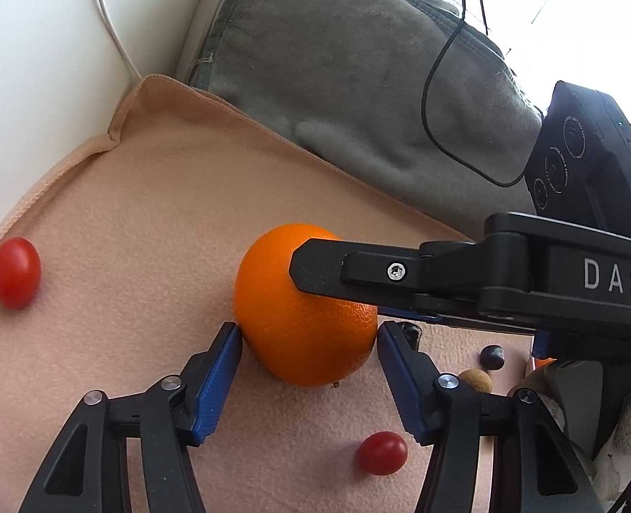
Input: need distance the peach cloth near (131, 223) to the grey cushion near (339, 61)
Output: Looks like 0.20 m.
Input: am i right that the dark fruit near (493, 356) is further from camera than the large orange near (302, 343)
Output: yes
Input: Which is closer to where the photo was taken from, the peach cloth near (131, 223) or the grey cushion near (339, 61)?
Output: The peach cloth is nearer the lens.
Input: Now find how far the dark fruit near (493, 356) is from the large orange near (302, 343).
Output: About 0.20 m.
Input: I'm trying to figure out if pixel (359, 236) or pixel (181, 303) is closer to the camera. Which?
Output: Closer: pixel (181, 303)
Input: What's the camera depth reading for pixel (130, 229)?
Output: 0.14 m from the camera.
Input: Estimate the camera's range to pixel (129, 143).
Output: Maybe 0.17 m.
